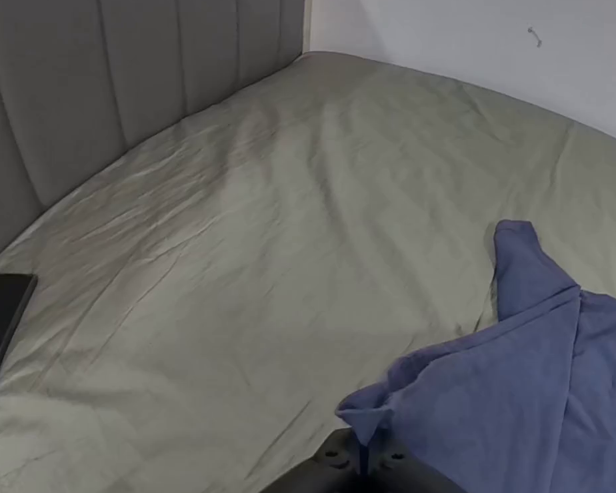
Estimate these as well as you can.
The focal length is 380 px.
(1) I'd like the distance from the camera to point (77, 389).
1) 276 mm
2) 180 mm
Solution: 1
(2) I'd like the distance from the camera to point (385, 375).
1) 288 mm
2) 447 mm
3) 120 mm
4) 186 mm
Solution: 1
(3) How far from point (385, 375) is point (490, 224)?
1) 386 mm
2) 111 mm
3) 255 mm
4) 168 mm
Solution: 3
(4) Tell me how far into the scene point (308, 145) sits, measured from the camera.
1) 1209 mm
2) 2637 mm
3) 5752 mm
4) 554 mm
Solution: 4
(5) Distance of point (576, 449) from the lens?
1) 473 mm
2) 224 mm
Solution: 2
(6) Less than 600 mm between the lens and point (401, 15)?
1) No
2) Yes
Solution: 1
